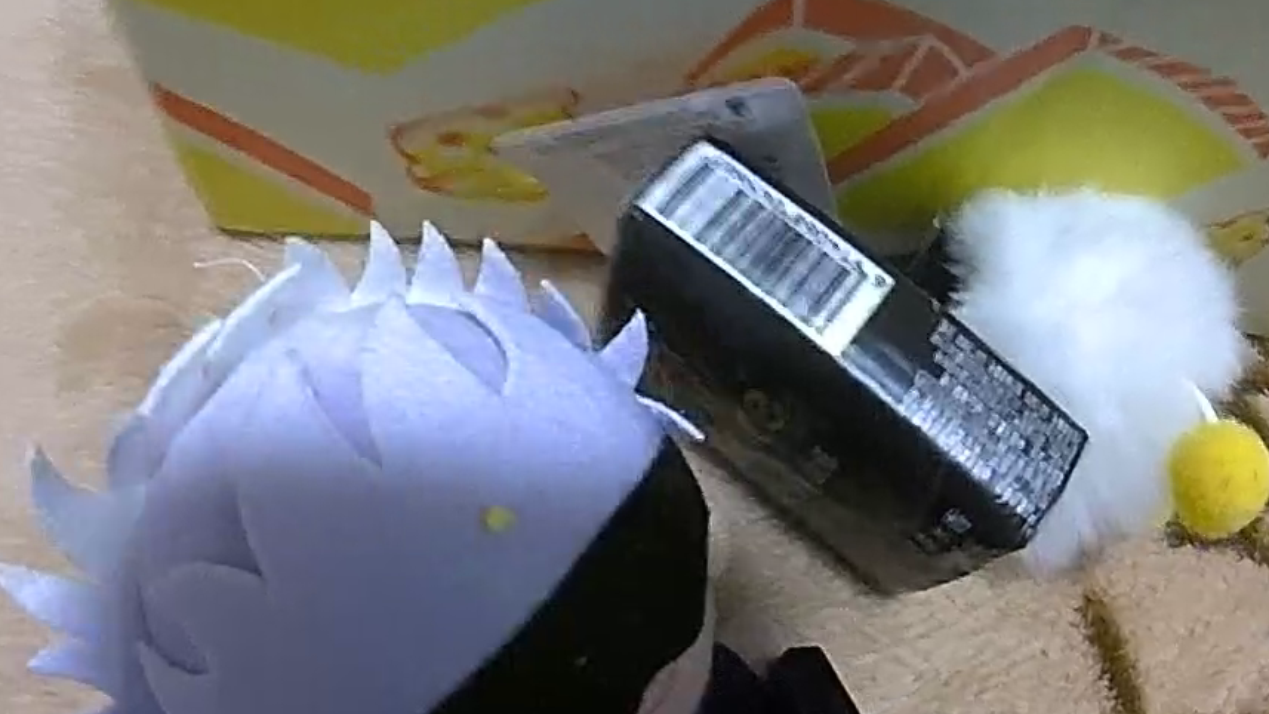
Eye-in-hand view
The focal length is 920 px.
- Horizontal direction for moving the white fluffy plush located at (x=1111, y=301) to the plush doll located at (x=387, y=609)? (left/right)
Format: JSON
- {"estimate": "left"}
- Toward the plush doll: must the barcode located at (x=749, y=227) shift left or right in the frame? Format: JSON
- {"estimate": "left"}
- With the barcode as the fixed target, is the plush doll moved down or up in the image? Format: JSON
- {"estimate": "up"}
